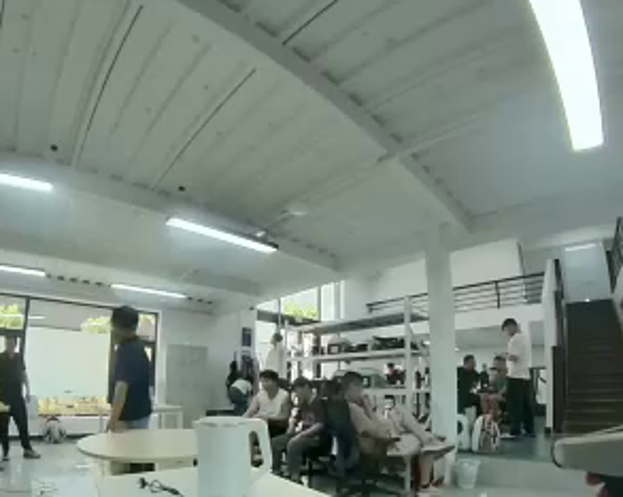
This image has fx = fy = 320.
Is the spot at pixel (332, 330) out past 30 ft from the camera? Write 1 for yes and 0 for no.
0

Say which is more distant from the camera: the spot at pixel (181, 251) or the spot at pixel (539, 251).
The spot at pixel (539, 251) is farther.

distance from the spot at pixel (224, 243) to the spot at pixel (539, 251)? No need to be exact.
Somewhere around 21 ft.

What depth does the camera see the spot at pixel (215, 440) at? No need to be exact.
The spot at pixel (215, 440) sits about 2 ft away.

What is the true 3D distance from the spot at pixel (181, 251) to the spot at pixel (215, 440)? No need to be exact.
About 13 ft, straight-line.

What distance separates the spot at pixel (143, 251) from the spot at pixel (332, 330)? No need to be exact.
It's about 9 ft.

